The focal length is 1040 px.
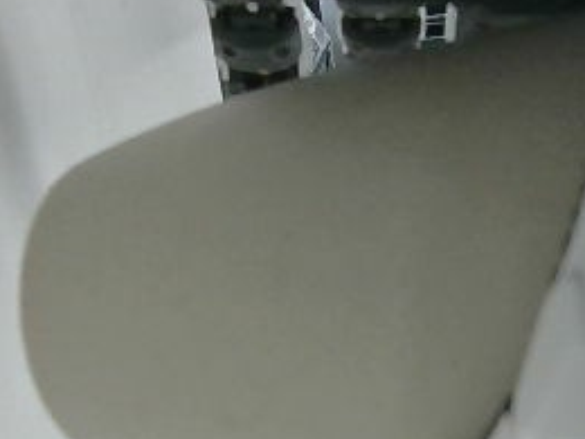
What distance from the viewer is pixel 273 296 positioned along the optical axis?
0.135m

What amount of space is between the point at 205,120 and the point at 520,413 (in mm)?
69

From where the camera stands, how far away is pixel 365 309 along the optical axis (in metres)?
0.129

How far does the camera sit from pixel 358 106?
0.139 metres

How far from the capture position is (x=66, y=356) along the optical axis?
15.3 centimetres

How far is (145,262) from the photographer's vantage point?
0.146 metres

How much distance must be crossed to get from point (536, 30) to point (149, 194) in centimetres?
5.8

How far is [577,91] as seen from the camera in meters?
0.122

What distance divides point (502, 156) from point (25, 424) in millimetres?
223

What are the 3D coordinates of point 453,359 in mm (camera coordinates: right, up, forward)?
(19, -17, 124)

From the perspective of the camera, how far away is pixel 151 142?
0.158 metres

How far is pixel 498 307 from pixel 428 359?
0.036ft

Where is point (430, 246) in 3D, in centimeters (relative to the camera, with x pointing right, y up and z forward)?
(1.7, -0.3, 12.6)

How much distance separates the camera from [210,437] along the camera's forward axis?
0.144 m

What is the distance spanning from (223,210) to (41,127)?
0.204 meters

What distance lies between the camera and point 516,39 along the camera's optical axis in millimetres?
133

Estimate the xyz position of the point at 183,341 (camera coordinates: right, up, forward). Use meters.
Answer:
(-0.015, -0.016, 0.141)

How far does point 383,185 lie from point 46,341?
0.187ft
